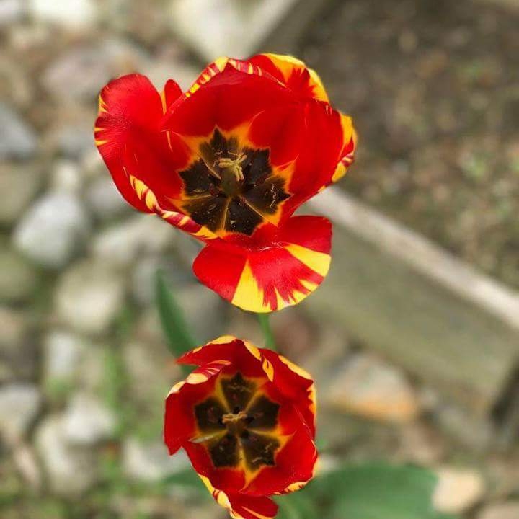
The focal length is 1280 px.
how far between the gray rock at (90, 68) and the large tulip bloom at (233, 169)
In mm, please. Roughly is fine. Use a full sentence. The straight-line distance between the gray rock at (90, 68) and the large tulip bloom at (233, 169) is 573 mm.
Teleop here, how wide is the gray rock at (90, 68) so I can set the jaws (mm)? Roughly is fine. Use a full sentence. Edge to edge, the gray rock at (90, 68) spans 76 mm.
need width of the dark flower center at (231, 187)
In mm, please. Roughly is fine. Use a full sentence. The width of the dark flower center at (231, 187) is 37 mm.
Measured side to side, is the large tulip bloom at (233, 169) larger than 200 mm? no
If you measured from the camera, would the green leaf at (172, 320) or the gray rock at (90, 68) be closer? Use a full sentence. Comparing how far the green leaf at (172, 320) and the gray rock at (90, 68) are from the camera, the nearer is the green leaf.
